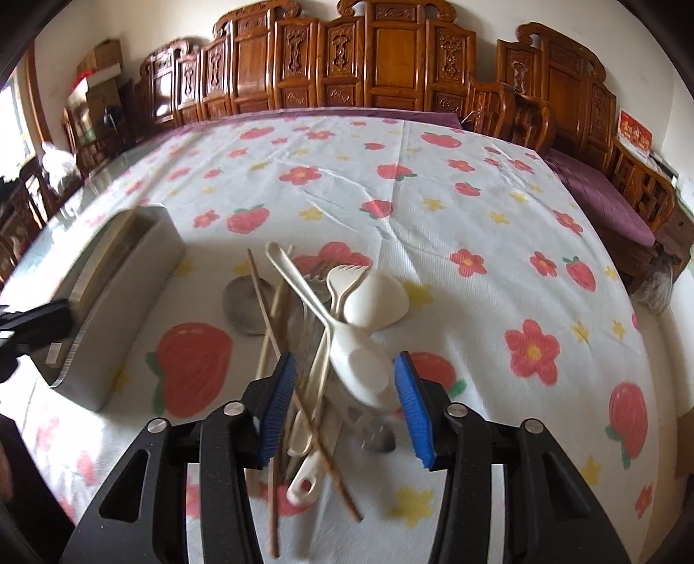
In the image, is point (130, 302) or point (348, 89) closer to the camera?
point (130, 302)

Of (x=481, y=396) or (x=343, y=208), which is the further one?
(x=343, y=208)

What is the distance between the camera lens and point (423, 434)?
0.073m

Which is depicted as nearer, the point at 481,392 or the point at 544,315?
the point at 481,392

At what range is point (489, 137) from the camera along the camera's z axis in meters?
0.468

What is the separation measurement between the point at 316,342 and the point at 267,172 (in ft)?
0.925

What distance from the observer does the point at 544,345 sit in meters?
0.169

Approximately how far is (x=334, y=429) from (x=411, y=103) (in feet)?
4.055

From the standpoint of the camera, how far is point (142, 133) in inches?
47.94

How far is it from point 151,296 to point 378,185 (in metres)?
0.280

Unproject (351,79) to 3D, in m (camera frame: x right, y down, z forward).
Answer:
(0.025, -0.952, 0.912)

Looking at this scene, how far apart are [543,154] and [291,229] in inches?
28.05

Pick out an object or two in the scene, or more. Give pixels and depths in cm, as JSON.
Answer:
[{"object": "brown chopstick", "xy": [327, 455], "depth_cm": 13.1}, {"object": "metal spoon", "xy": [243, 304], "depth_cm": 20.4}, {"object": "big white spoon", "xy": [360, 369], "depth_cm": 14.3}]

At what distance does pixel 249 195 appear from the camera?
1.016ft

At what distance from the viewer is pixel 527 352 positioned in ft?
0.547

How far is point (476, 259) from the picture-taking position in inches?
8.92

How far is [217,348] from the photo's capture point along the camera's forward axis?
0.180 metres

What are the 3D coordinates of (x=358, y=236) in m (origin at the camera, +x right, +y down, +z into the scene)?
(0.013, -0.053, 0.249)
